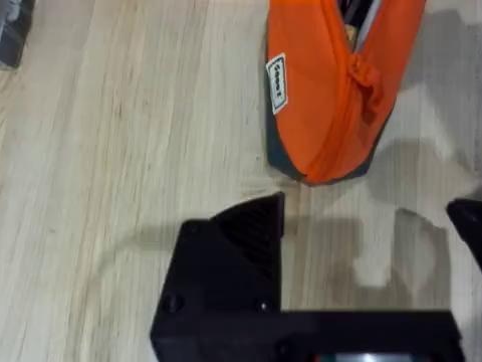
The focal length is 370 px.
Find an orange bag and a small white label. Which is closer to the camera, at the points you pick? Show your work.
Orange bag: at (333, 85), depth ~ 20.8 cm
Small white label: at (275, 65), depth ~ 25.3 cm
Comparison: 20.8 < 25.3
Closer to the camera: orange bag
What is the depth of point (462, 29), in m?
0.32
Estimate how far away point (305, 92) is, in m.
0.23
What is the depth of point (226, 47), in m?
0.30
